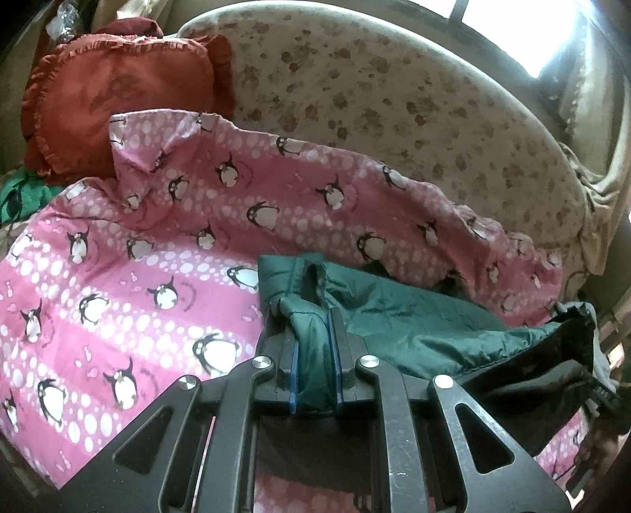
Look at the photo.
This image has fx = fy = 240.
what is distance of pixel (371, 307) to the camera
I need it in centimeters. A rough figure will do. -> 28 centimeters
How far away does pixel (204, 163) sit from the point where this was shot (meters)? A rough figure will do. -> 0.37 meters
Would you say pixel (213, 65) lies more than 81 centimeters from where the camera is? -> No
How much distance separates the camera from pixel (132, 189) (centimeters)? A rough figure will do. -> 29 centimeters
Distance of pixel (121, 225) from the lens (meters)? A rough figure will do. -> 0.30 meters
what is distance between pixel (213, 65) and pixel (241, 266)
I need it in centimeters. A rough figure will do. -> 40 centimeters
